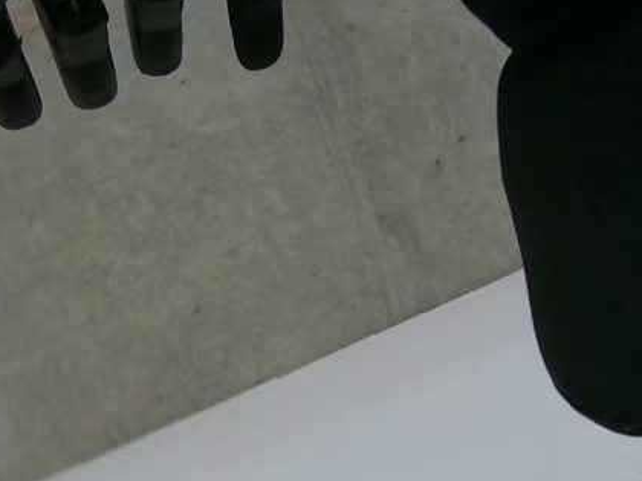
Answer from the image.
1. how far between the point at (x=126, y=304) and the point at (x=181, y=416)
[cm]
The distance is about 12.7cm.
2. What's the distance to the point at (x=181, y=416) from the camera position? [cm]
About 59.2cm from the camera.
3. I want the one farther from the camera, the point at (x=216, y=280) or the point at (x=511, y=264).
The point at (x=511, y=264) is the farther one.
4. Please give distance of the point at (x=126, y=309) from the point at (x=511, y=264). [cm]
Best guess: 44.3cm.
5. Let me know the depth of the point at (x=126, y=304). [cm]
About 57.7cm.
